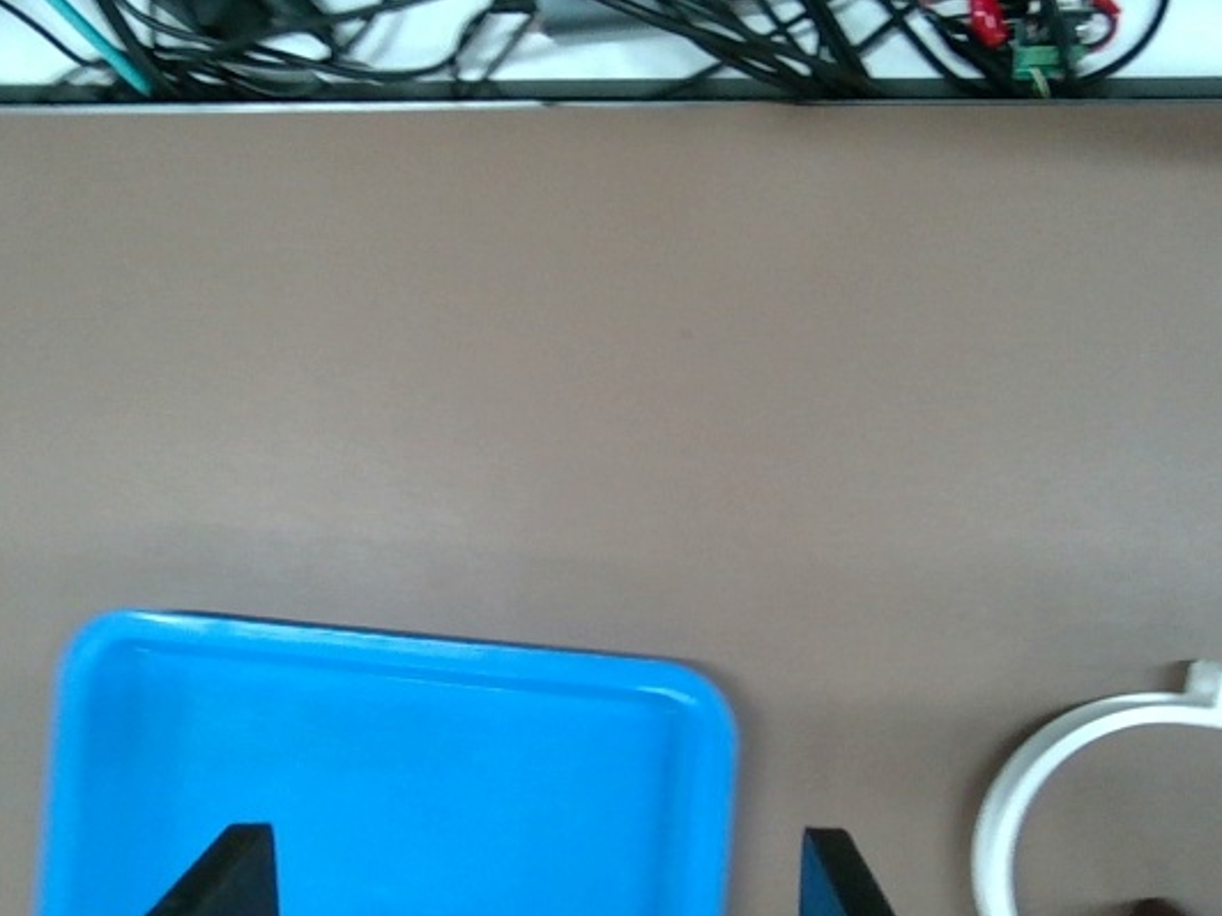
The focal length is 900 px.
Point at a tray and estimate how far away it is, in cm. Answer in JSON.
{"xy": [383, 783], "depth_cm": 44.8}
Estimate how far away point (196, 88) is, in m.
0.471
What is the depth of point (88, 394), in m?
0.470
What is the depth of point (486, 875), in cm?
44.2
